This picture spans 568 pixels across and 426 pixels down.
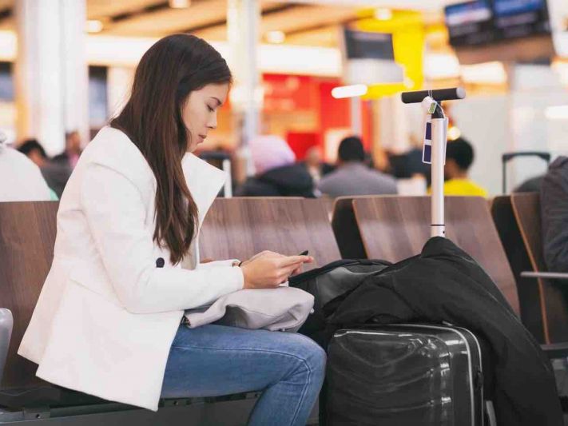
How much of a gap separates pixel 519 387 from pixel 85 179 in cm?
114

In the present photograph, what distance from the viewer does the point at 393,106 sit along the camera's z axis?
67.8 ft

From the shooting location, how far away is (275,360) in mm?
2287

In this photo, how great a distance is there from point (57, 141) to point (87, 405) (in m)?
10.1

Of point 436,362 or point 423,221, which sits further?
point 423,221

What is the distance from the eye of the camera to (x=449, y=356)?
7.68 ft

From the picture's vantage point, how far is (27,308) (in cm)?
277

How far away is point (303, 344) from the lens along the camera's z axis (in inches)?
92.0

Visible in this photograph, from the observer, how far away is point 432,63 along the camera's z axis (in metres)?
23.5

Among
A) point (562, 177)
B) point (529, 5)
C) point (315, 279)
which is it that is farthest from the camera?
point (529, 5)

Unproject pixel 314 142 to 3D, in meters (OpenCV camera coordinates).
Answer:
(0.68, -1.57, 22.49)

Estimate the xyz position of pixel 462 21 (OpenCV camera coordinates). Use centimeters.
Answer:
(230, -248, 1300)

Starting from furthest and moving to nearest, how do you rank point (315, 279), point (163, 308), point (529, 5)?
point (529, 5)
point (315, 279)
point (163, 308)

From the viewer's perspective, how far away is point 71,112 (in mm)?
12467

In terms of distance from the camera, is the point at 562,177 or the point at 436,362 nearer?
the point at 436,362

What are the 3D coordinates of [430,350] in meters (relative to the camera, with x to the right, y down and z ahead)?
(0.34, 0.32, 2.34)

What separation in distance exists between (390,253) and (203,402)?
1.11m

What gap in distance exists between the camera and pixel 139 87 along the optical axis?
235 cm

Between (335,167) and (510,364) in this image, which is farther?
(335,167)

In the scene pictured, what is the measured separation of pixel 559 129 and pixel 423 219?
6.19 meters

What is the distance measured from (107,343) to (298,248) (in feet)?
4.31

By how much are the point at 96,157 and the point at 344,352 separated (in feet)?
2.53

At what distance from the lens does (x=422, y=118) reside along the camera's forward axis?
1876 cm
